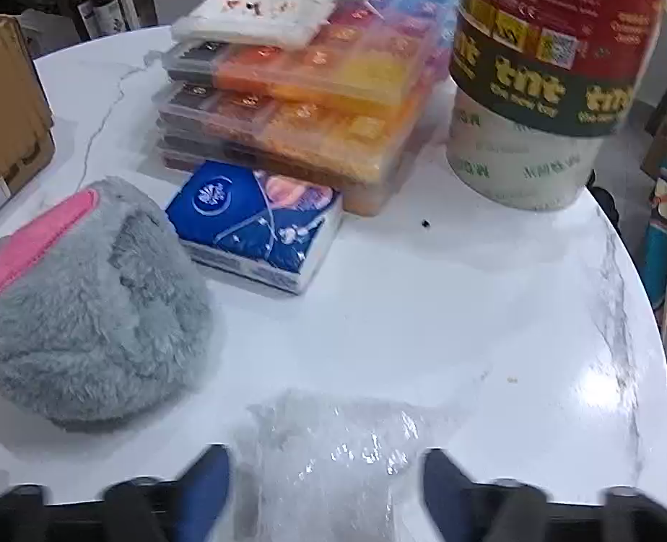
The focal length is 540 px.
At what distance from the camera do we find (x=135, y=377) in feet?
0.544

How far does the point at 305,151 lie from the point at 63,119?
0.199 meters

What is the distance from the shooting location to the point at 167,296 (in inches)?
7.05

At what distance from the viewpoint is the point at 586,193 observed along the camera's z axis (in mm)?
283

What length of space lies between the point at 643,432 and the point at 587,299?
0.069 meters

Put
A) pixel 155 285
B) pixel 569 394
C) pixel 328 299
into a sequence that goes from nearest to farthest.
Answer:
1. pixel 155 285
2. pixel 569 394
3. pixel 328 299

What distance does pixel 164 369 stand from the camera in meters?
0.174

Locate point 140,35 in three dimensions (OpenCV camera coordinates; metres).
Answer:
(-0.159, -0.202, 0.402)

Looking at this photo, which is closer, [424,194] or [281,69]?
[281,69]

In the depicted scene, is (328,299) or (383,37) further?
(383,37)

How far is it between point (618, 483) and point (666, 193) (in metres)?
1.029

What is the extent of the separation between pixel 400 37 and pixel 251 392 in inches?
7.64

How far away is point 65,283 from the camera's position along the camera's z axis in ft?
0.483

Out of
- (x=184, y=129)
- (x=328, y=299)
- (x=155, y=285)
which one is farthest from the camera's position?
(x=184, y=129)

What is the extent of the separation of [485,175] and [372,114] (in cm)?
7.0

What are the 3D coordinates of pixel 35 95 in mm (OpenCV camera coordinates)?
(-160, -100, 251)

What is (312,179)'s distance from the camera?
0.831 feet

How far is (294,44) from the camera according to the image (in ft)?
0.816

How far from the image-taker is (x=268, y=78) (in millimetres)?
245

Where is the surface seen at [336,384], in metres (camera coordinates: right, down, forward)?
(0.001, 0.044, 0.206)

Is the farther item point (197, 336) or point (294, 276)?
point (294, 276)

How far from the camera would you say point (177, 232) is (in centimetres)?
22.9

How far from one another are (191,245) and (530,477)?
0.556ft
